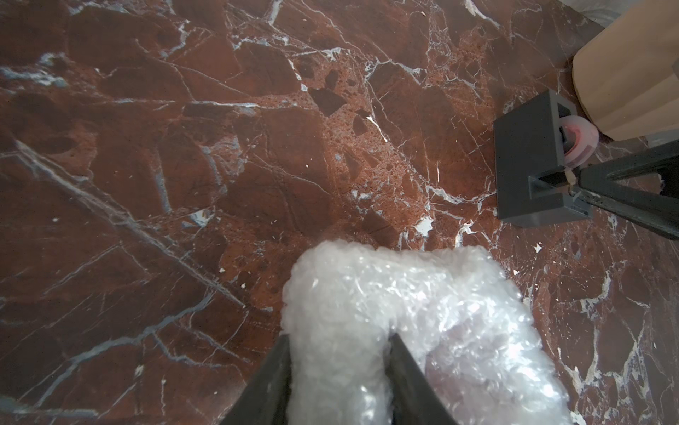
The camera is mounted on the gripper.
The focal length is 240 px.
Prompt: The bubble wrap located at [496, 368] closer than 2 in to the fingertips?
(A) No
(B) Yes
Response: A

